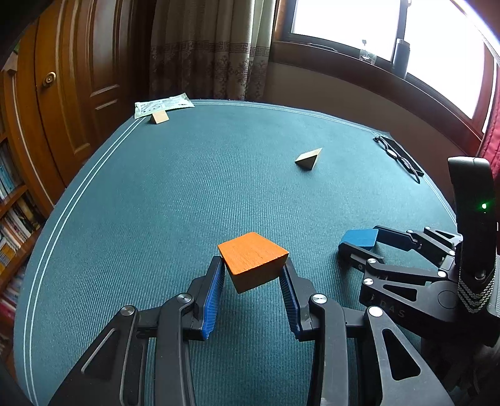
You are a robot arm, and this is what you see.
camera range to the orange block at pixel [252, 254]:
11 cm
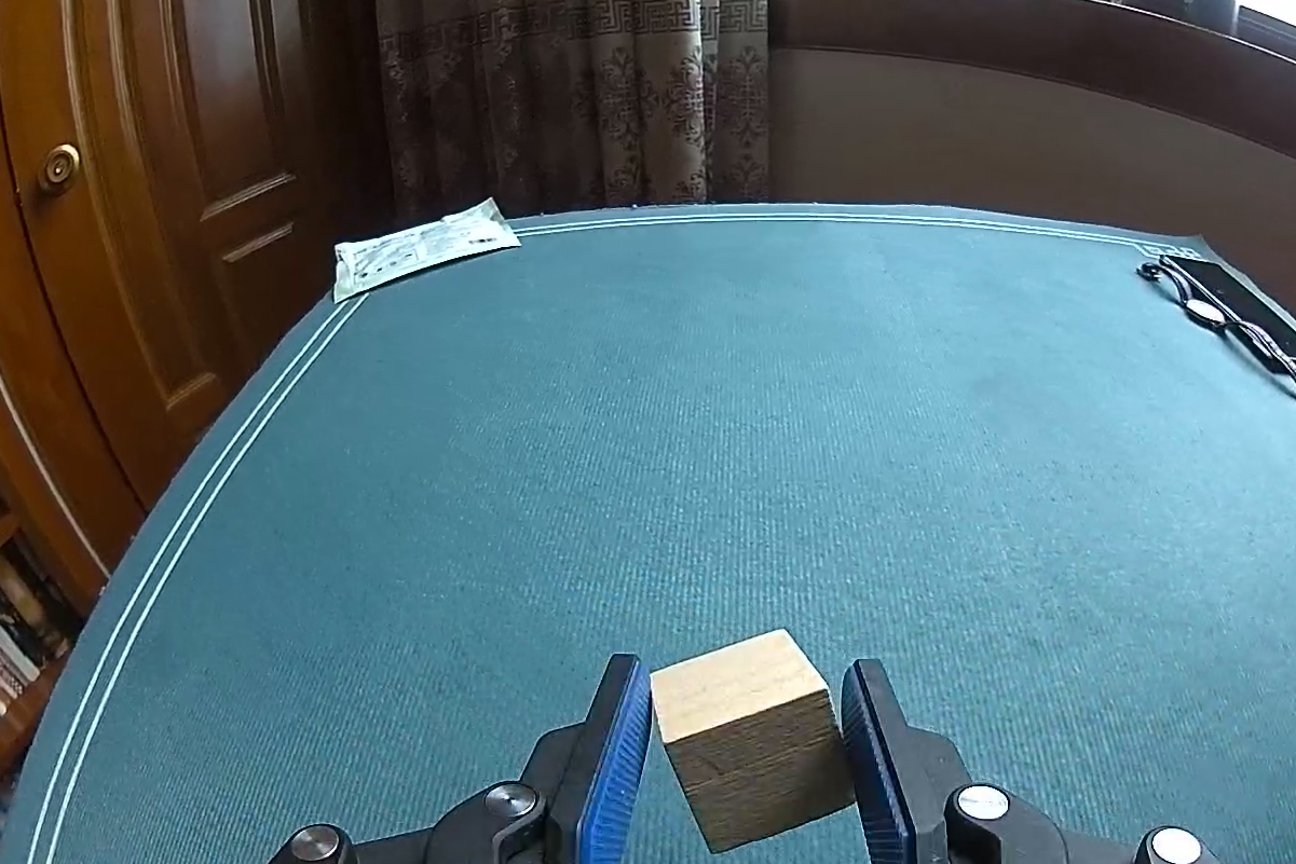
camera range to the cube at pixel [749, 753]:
10 cm
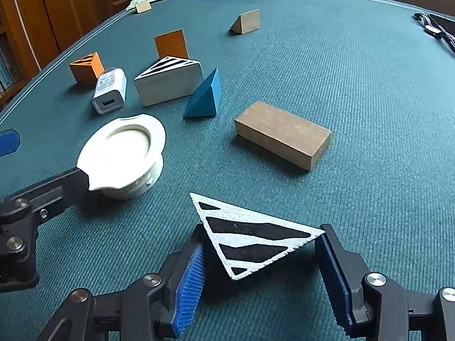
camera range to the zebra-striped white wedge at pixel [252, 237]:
10 cm
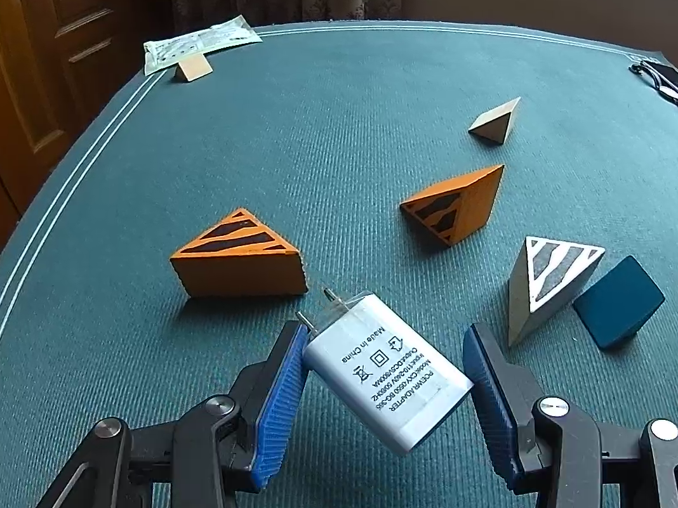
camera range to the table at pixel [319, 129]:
27 cm
